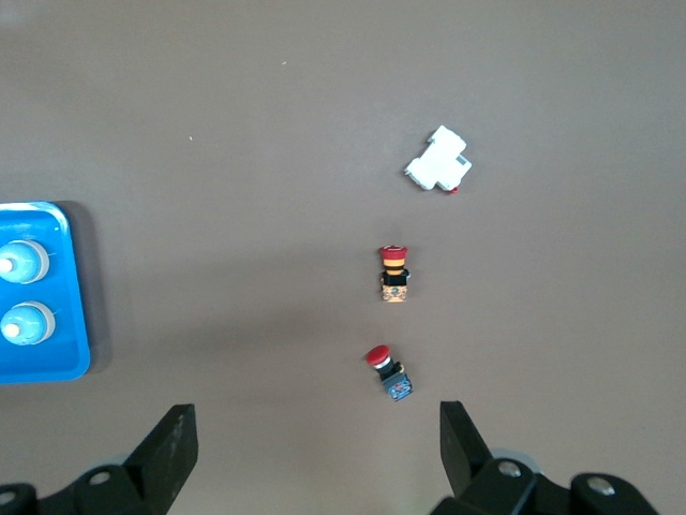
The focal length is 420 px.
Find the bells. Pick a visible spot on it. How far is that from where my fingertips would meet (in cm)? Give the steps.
Where the fingertips would meet: at (318, 410), depth ≈ 16.4 cm
Bells: at (25, 323), depth ≈ 59.0 cm
Ahead = object depth - fingertip depth = 59.0 - 16.4 = 42.6 cm
Right of the fingertips ≈ -45.0 cm
Down from the fingertips ≈ 3.3 cm
Total distance = sqrt(ahead^2 + right^2 + down^2) = sqrt(42.6^2 + (-45.0)^2 + 3.3^2) = 62.1 cm
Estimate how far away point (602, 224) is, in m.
0.595
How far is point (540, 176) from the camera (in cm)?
58.6
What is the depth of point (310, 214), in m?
0.599
